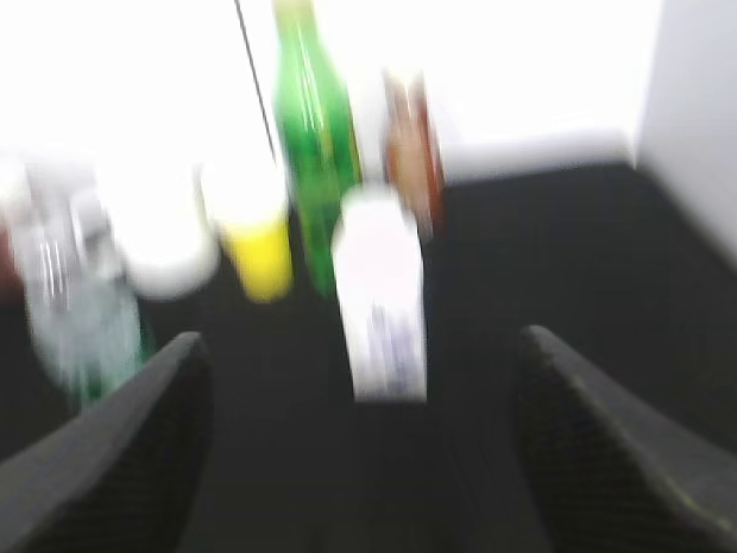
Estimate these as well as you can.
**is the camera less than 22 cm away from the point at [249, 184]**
No.

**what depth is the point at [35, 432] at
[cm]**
42.3 cm.

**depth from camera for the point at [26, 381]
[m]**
0.460 m.

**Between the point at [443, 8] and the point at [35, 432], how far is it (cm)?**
48.9 cm.

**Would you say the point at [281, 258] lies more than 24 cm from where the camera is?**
Yes.

